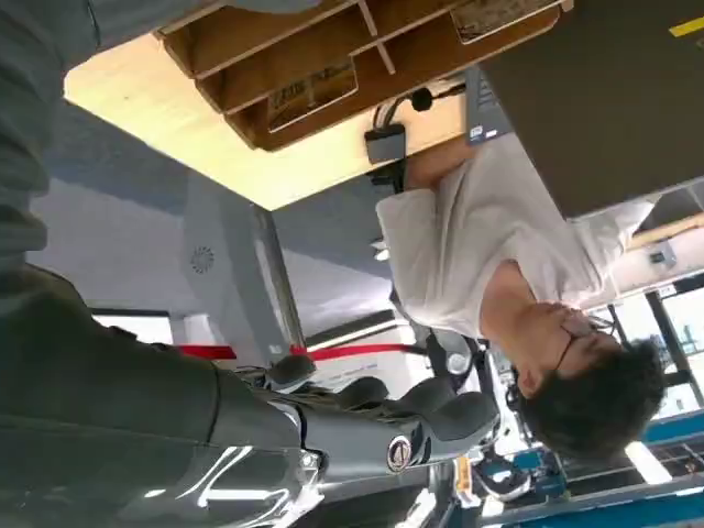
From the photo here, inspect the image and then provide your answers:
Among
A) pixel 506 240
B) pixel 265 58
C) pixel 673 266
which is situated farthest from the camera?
pixel 673 266

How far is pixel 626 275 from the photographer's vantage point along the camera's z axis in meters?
2.63

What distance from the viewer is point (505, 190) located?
858 mm

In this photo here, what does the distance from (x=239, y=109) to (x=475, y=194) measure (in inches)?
26.05

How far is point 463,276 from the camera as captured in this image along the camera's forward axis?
84.9 centimetres

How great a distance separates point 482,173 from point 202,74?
2.288 feet

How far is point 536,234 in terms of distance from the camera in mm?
828

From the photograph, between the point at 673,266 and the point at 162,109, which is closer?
the point at 162,109

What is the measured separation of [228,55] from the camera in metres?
0.25

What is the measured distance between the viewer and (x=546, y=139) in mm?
319

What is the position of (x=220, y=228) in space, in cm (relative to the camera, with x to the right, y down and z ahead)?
(-43.3, -11.8, 159.1)

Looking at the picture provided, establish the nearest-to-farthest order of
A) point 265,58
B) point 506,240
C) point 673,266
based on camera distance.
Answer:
point 265,58 → point 506,240 → point 673,266

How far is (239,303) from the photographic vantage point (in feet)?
4.99

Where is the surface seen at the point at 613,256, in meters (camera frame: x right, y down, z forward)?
(0.448, -0.012, 0.797)

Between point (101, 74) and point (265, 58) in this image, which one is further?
point (101, 74)

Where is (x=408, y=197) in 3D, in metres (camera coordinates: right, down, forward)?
(0.110, -0.129, 0.920)

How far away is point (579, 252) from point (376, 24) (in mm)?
689

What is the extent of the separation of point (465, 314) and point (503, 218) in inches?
7.29

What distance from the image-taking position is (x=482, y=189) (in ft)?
2.85

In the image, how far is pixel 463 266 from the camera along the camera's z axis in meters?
0.85

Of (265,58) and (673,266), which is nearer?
(265,58)

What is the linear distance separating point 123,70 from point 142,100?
3.9cm

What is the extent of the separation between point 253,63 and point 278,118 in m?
0.05
